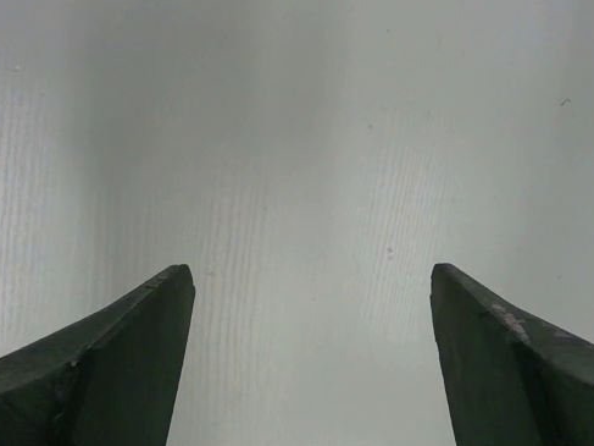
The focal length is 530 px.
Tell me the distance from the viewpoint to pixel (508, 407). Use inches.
3.5 in.

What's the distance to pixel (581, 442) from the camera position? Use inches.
2.5 in.

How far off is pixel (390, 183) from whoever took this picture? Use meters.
0.332 m.

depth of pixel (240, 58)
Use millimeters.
280 mm.

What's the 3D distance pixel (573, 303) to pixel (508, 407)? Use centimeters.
38.7 cm.

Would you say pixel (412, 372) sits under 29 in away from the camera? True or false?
True.

